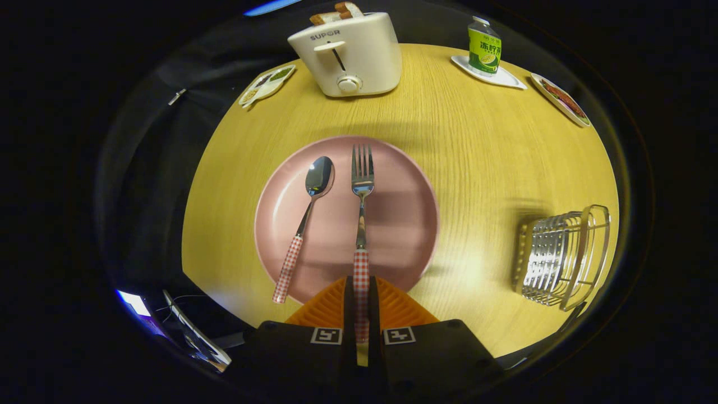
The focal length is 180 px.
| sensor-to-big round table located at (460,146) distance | 0.184m |
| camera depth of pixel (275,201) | 0.210m |
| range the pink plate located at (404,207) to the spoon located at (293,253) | 0.127m |
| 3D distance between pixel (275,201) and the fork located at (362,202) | 0.112m |
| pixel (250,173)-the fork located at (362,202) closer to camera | the fork located at (362,202) |
